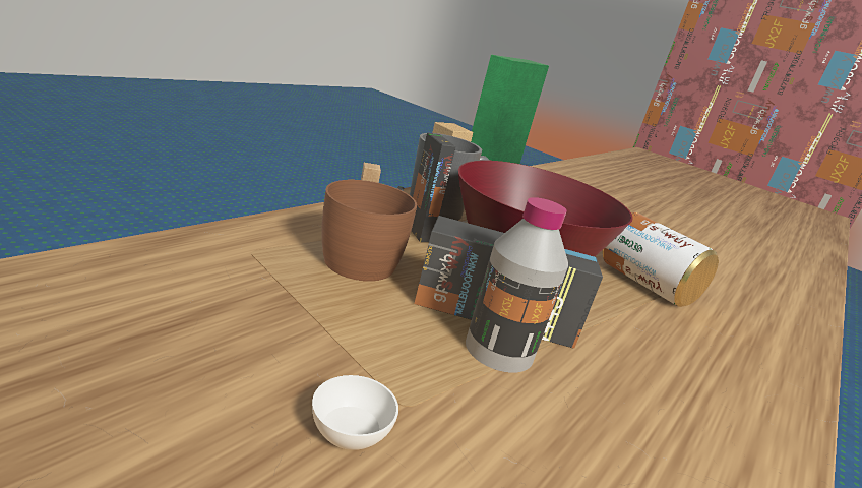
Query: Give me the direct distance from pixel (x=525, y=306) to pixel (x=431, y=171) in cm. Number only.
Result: 24.2
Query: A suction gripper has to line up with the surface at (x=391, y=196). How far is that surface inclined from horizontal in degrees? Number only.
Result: 90
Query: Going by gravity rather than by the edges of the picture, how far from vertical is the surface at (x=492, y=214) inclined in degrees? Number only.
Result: 23
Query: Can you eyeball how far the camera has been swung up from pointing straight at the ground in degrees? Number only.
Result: 66
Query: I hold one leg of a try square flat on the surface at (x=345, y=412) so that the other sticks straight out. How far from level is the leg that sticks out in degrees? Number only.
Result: 89
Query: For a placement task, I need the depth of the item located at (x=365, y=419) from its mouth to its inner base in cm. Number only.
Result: 1.8
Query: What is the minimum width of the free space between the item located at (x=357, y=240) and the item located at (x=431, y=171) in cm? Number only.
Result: 2.9
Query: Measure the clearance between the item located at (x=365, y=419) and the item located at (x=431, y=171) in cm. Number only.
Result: 28.1
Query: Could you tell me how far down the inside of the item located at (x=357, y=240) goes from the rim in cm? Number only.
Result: 6.6
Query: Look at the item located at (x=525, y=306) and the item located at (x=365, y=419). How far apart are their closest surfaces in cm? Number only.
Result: 10.5
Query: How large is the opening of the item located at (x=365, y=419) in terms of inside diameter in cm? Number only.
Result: 5.0
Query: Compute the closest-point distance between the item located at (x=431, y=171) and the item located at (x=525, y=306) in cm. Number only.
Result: 17.2
